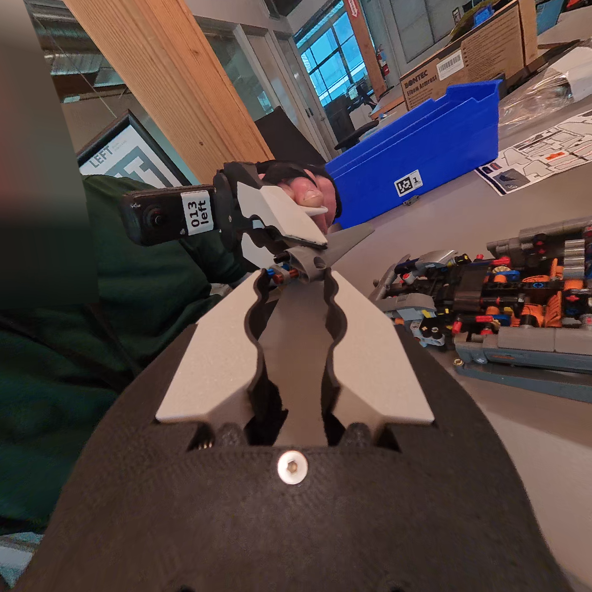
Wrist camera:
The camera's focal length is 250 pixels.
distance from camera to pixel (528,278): 19.4 centimeters.
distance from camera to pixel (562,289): 15.7 centimeters.
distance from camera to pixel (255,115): 397.2 centimeters.
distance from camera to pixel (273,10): 435.3 centimeters.
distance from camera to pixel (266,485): 4.7 centimeters.
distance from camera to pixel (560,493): 12.3 centimeters.
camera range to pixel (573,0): 241.7 centimeters.
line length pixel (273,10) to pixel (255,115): 216.6 centimeters.
